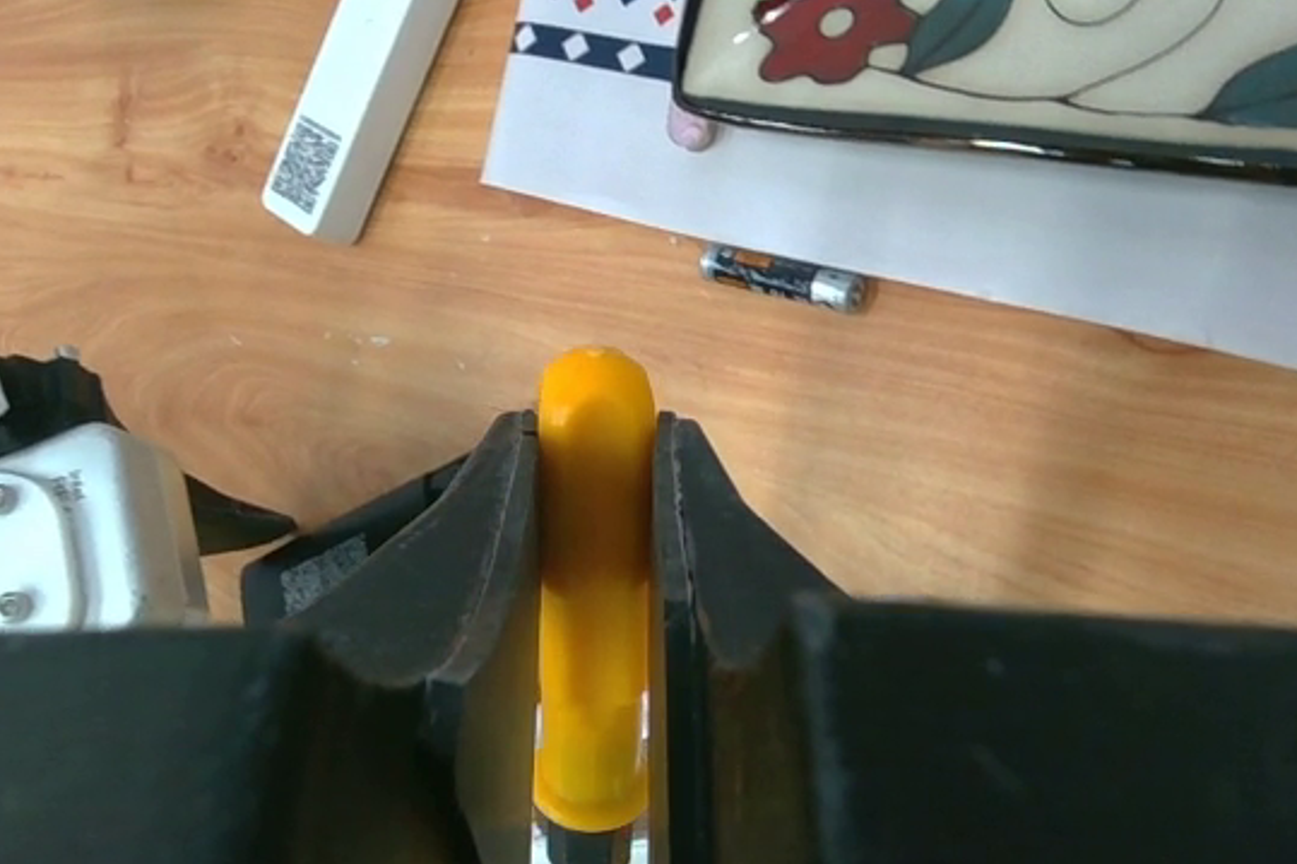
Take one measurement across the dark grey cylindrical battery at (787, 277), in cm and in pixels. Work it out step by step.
Actual size ≈ 4.3 cm
Edge pixels: (704, 258), (868, 297)
Size in the image = √((868 - 704)² + (297 - 258)²) = 169 px
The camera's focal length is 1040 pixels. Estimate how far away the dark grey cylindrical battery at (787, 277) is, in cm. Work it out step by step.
Distance = focal length × actual size / size in the image = 1040 × 4.3 / 169 = 26.5 cm
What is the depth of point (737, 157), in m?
0.27
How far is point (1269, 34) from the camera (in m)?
0.19
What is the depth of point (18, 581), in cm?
17.6
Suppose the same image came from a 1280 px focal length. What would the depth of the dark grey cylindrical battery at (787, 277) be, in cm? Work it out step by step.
Distance = focal length × actual size / size in the image = 1280 × 4.3 / 169 = 32.6 cm
